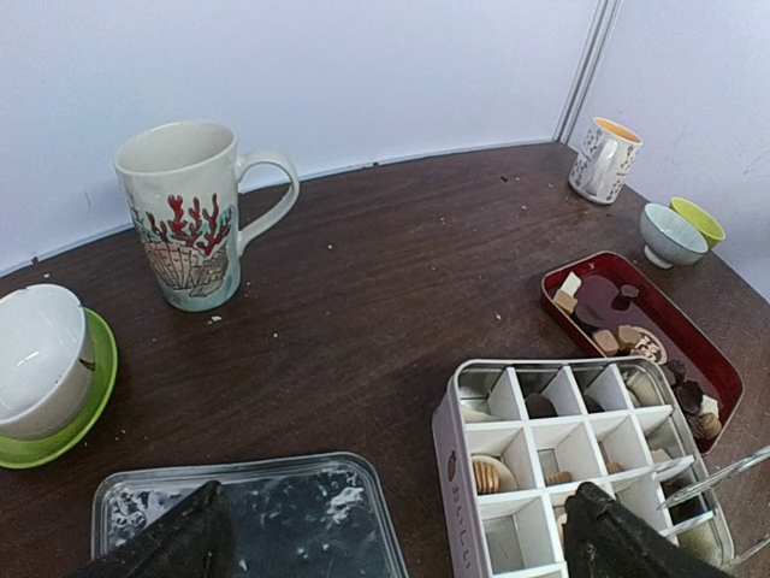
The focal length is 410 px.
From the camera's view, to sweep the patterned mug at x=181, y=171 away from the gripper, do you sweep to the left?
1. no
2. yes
2.
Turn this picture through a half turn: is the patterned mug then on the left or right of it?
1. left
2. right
2.
